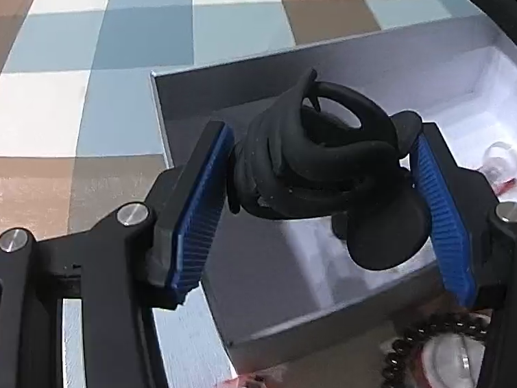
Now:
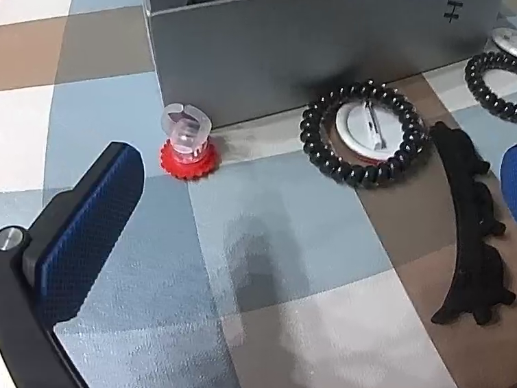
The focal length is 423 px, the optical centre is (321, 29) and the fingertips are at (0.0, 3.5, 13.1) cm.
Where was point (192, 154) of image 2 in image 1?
out of view
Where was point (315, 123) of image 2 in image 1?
[398, 362]
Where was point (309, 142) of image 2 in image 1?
[389, 386]
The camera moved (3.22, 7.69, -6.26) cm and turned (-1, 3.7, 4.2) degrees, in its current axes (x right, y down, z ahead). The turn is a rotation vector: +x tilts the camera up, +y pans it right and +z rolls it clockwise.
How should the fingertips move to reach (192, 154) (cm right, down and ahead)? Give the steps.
In image 1: out of view, so can't triangulate
Depth by eye ≈ 15.6 cm
Right of the camera ≈ -5.1 cm
Down from the camera ≈ 4.9 cm
From the fingertips = (right, down, depth) − fingertips = (-5.1, 4.9, 15.6) − (0.0, 3.5, 13.1) = (-5.1, 1.4, 2.5) cm
Would the fingertips close on that exact spot? no
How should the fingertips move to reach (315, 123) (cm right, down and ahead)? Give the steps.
In image 1: (398, 362)
Lens distortion: too large to triangulate
Depth by eye ≈ 17.9 cm
Right of the camera = (x − centre x) × depth / focal length = (315 − 321) × 17.9 / 423 = -0.3 cm
Down from the camera = (y − centre y) × depth / focal length = (123 − 29) × 17.9 / 423 = 4.0 cm
From the fingertips = (right, down, depth) − fingertips = (-0.3, 4.0, 17.9) − (0.0, 3.5, 13.1) = (-0.3, 0.5, 4.8) cm
Would the fingertips close on that exact spot? no
